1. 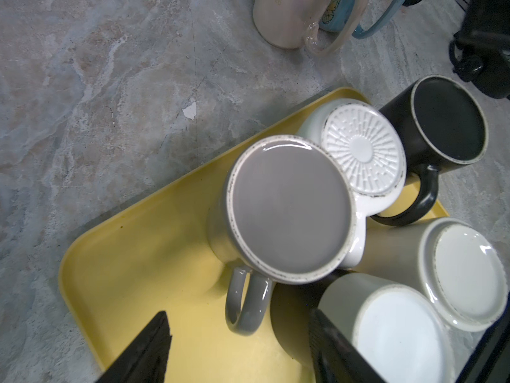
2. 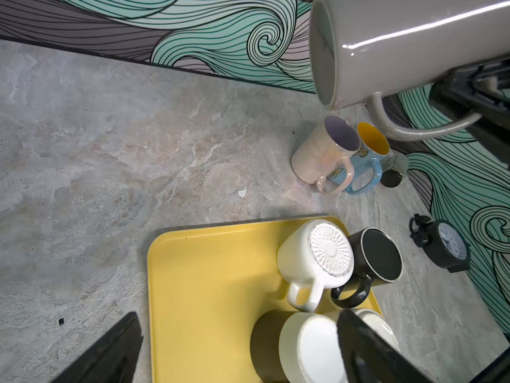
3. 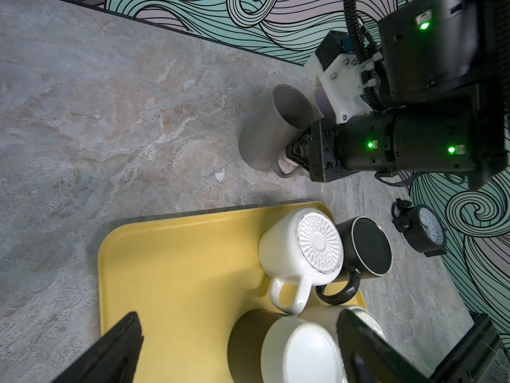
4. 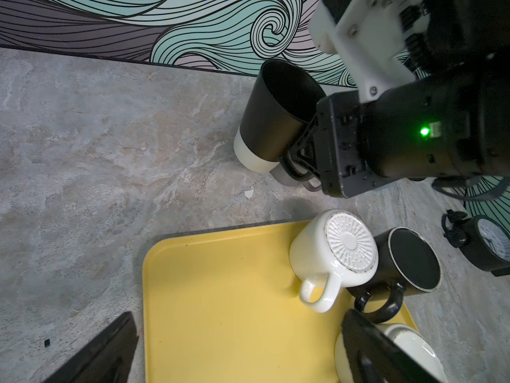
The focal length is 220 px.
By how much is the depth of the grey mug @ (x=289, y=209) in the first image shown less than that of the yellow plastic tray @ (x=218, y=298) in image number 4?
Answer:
163 mm
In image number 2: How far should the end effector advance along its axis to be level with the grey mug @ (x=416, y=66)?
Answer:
103 mm
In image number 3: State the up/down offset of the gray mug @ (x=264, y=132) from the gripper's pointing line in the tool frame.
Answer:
up by 22 mm
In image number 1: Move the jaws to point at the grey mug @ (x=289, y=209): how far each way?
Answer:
right by 29 mm / up by 30 mm
